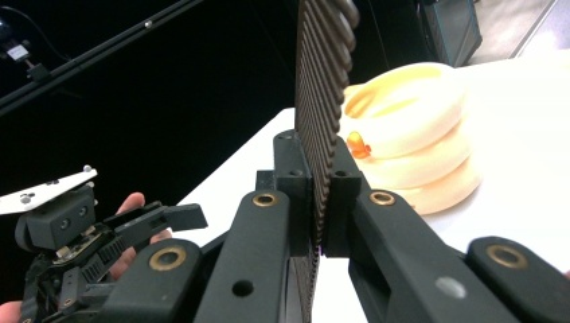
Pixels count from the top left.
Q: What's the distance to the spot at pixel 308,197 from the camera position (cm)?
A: 8.9 cm.
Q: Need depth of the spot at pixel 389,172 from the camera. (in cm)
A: Around 22.4 cm.
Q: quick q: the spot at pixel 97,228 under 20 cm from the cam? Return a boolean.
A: False
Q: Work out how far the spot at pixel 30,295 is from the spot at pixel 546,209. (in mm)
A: Close to 356 mm.
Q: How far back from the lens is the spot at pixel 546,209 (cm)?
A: Around 19.6 cm.
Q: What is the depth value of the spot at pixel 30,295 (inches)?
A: The camera is 7.8 in from the spot at pixel 30,295.
